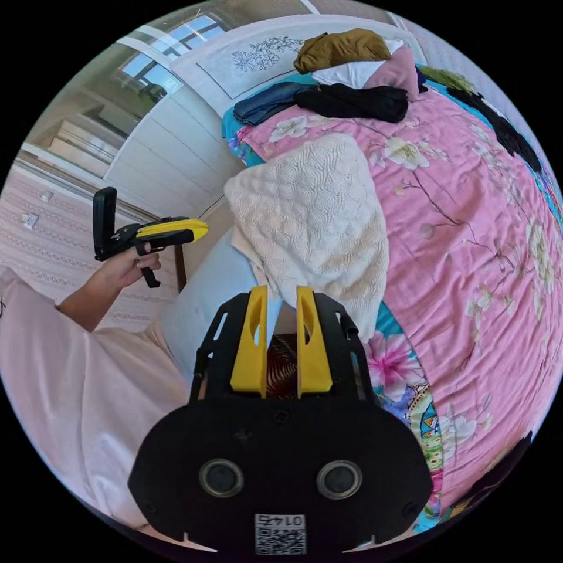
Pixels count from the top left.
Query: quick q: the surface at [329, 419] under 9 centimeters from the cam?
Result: Yes
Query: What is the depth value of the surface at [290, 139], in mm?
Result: 304 millimeters from the camera.
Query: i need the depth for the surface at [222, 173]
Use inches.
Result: It's roughly 34.4 inches from the lens.
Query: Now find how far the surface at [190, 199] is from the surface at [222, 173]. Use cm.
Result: Approximately 28.5 centimeters.
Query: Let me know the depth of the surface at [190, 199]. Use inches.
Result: 37.1 inches from the camera.
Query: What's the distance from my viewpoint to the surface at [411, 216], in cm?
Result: About 18.1 centimeters from the camera.
